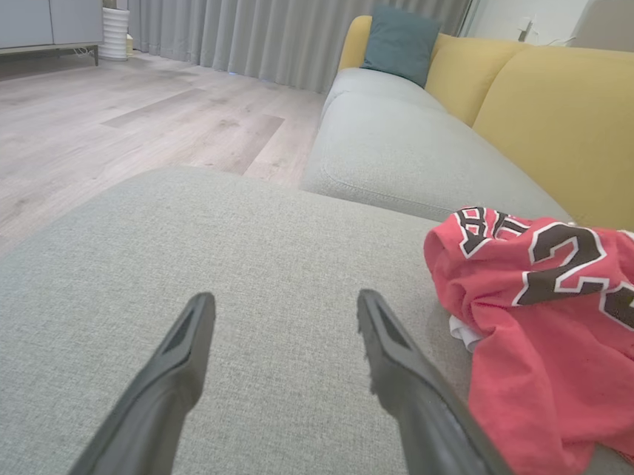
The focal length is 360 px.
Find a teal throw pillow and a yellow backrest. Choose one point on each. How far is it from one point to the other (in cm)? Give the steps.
Teal throw pillow: at (404, 34), depth ≈ 234.6 cm
Yellow backrest: at (624, 126), depth ≈ 69.9 cm
Difference in the image plane ≈ 128.1 cm
Depth difference = 234.6 − 69.9 = 164.7 cm
Total distance = √(difference in the image plane² + depth difference²) = √(128.1² + 164.7²) = 208.7 cm
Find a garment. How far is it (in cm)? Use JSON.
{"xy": [552, 285], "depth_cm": 20.3}
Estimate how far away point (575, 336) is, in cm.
20.8
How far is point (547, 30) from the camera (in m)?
1.664
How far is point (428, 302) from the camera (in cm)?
31.0
